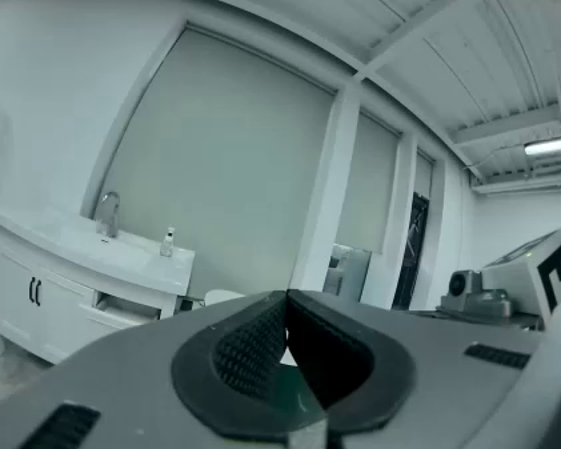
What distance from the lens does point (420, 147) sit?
2.25 m

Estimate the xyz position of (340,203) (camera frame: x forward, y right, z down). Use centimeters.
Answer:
(160.7, 49.6, -17.2)

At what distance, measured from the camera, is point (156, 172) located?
1.22 m

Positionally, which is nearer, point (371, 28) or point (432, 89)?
point (371, 28)

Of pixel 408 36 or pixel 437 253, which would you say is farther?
pixel 437 253

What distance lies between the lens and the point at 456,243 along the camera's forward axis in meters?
2.44

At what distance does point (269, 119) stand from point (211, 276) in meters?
1.30

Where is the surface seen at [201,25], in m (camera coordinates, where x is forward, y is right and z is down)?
(1.178, -0.705, -1.688)

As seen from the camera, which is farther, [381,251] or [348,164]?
[381,251]

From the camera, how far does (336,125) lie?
1.61m

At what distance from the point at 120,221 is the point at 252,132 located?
114.9cm

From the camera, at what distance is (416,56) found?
50.81 inches

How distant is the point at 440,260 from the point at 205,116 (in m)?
3.13

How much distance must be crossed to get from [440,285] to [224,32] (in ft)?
12.53

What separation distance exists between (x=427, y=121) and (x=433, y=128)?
17.8cm

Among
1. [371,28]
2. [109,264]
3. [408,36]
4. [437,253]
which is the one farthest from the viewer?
[437,253]

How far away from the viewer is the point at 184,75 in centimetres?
121.6

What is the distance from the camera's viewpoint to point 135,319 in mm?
737

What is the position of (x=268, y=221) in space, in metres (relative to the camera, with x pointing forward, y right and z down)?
(1.538, -0.093, -0.020)

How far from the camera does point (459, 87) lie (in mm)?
1404

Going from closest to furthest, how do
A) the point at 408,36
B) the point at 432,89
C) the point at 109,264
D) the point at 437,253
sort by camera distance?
the point at 109,264
the point at 408,36
the point at 432,89
the point at 437,253

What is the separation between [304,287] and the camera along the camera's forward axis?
1.53m

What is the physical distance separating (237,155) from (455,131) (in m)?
2.96
